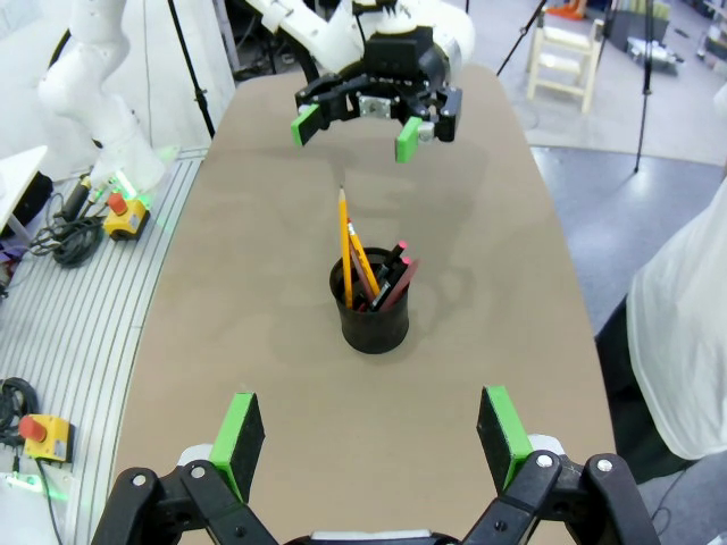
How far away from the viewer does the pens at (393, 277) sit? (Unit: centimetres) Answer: Roughly 42.3cm
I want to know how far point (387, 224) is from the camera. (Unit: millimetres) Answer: Roughly 595mm
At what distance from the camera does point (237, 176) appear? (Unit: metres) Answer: Roughly 0.684m
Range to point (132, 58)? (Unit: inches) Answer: Roughly 54.0in
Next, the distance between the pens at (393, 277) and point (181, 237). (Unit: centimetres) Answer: Roughly 38.3cm
